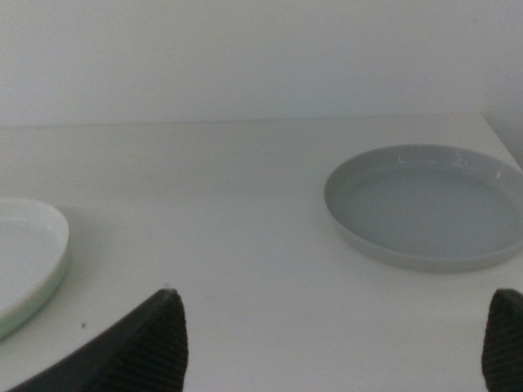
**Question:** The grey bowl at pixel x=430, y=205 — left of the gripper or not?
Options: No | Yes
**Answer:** No

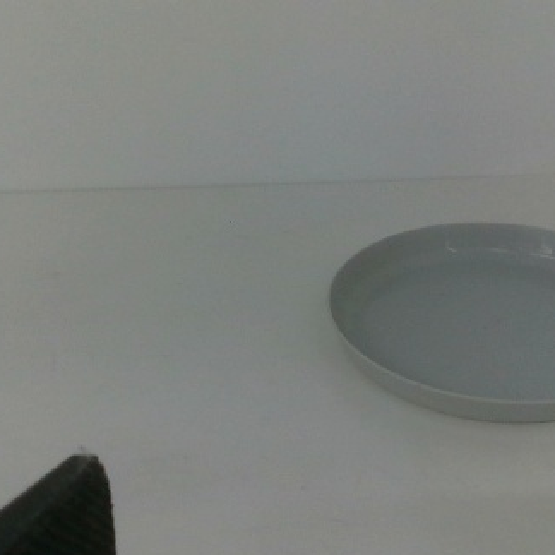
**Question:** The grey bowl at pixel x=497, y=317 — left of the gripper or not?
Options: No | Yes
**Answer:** No

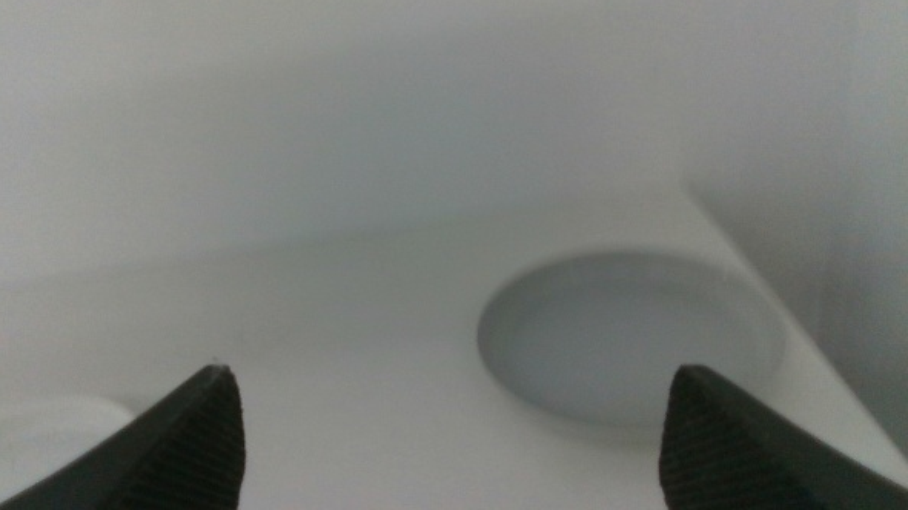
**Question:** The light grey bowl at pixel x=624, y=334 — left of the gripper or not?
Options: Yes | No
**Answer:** No

